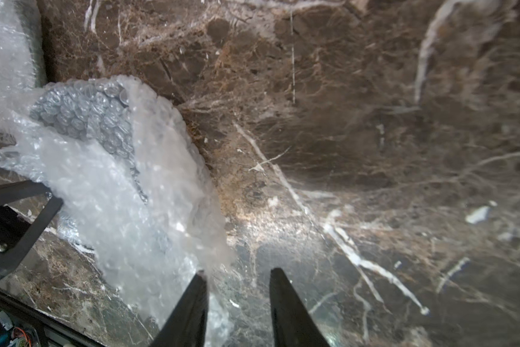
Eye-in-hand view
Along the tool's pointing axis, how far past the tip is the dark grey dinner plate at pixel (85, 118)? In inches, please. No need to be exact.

3 inches

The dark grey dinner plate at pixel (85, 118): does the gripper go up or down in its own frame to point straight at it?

up

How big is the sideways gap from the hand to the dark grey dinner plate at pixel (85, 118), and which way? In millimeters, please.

left: 107 millimeters

